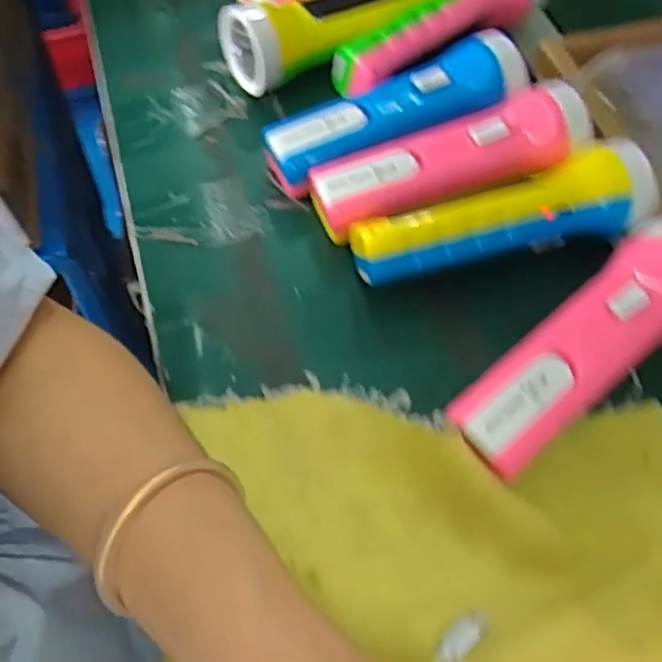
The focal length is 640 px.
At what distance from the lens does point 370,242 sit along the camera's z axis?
0.329m

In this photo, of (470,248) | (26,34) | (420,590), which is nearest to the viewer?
(420,590)

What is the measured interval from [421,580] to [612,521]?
9.2cm

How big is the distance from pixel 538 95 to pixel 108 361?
282 mm

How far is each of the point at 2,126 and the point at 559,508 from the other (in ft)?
1.722

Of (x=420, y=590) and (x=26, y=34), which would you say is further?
(x=26, y=34)

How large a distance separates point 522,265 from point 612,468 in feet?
0.387

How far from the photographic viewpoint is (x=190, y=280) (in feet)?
1.201

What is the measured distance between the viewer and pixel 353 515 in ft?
0.984

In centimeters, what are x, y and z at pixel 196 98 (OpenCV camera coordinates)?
(-9.3, -16.0, 43.9)

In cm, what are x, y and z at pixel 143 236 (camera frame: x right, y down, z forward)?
(-11.3, -5.7, 38.4)

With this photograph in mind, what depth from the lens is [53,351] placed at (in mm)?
274

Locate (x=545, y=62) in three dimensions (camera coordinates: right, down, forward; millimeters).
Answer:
(148, -185, 439)

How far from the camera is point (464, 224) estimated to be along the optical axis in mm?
335

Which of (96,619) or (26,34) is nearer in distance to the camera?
(96,619)

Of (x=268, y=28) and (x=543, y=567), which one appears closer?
(x=543, y=567)

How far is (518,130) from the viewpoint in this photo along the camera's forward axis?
0.377 m

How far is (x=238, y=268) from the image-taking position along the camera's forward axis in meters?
0.369

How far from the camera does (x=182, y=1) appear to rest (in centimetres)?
48.8

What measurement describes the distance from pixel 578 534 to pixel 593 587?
0.023m

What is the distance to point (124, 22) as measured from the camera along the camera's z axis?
0.477 m

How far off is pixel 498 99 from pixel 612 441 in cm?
21.3

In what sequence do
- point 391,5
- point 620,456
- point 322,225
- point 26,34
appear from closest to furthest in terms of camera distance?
point 620,456 → point 322,225 → point 391,5 → point 26,34
